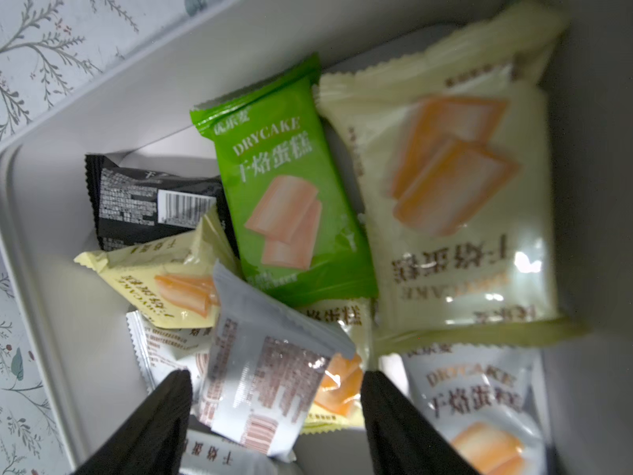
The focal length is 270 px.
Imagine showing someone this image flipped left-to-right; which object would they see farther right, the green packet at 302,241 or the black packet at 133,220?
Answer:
The black packet
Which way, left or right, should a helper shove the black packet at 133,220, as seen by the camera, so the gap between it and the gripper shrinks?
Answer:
Right
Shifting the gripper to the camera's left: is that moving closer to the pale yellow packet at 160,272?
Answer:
Yes
